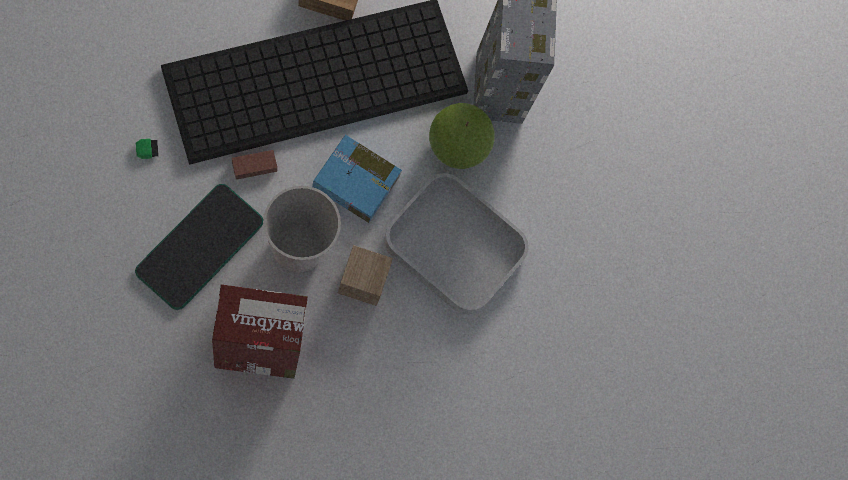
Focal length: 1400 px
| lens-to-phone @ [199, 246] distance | 1.66 m. |
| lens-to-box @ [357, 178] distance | 1.69 m. |
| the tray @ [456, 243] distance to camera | 1.71 m. |
